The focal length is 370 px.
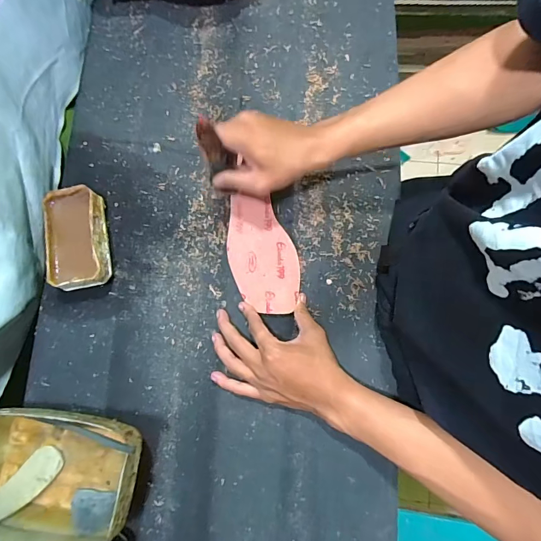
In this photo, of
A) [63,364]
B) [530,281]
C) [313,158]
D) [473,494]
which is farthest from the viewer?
[63,364]

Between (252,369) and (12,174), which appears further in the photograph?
(12,174)

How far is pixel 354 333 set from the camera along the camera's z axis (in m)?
0.47

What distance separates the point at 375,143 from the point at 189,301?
304mm

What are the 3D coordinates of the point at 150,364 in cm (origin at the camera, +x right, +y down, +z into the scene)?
(-15.8, 12.3, 48.6)

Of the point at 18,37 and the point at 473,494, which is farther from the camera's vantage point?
the point at 18,37

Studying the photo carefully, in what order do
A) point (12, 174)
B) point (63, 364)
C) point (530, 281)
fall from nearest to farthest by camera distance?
point (530, 281) → point (63, 364) → point (12, 174)

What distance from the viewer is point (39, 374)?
0.46m

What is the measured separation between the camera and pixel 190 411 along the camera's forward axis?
478 mm

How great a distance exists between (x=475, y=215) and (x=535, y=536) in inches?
9.92

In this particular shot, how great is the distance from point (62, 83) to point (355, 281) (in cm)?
76.3

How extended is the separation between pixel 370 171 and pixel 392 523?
1.421ft

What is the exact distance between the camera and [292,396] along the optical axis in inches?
16.61

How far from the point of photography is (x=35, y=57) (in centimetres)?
73.2

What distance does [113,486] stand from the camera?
16.86 inches

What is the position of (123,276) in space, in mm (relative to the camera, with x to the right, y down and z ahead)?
(-194, 8, 490)

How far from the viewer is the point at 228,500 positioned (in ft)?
1.41

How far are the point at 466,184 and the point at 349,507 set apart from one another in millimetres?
373

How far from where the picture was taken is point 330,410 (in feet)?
1.33

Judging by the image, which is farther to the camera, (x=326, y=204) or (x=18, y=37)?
(x=18, y=37)

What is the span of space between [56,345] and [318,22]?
59.1cm

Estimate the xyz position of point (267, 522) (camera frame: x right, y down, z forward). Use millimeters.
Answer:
(-3, 290, 427)

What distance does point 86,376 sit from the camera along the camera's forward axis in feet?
1.50
